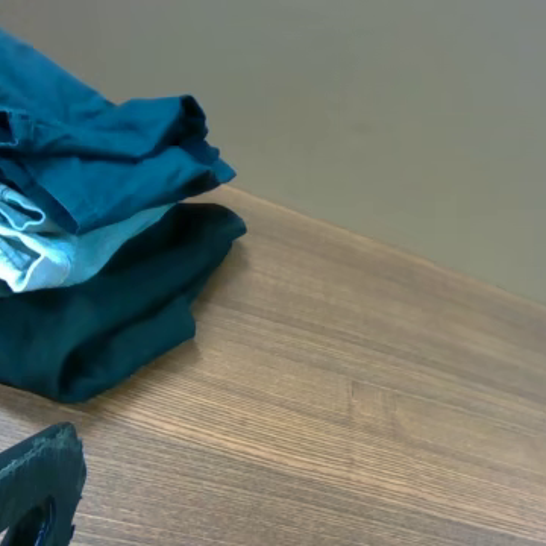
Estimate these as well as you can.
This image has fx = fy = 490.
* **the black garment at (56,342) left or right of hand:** left
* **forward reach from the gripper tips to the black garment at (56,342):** 14.0 centimetres
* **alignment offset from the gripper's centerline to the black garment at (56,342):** left by 13.8 centimetres and down by 7.0 centimetres
